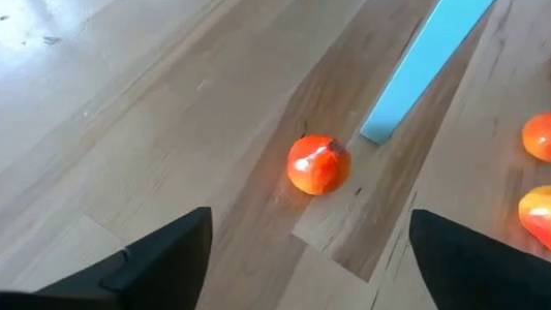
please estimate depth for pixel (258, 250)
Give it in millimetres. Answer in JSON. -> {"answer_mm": 158}
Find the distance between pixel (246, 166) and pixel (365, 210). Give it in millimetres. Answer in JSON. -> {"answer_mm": 67}
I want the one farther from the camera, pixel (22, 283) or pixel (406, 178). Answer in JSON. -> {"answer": "pixel (406, 178)"}
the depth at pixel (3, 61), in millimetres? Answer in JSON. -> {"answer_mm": 190}
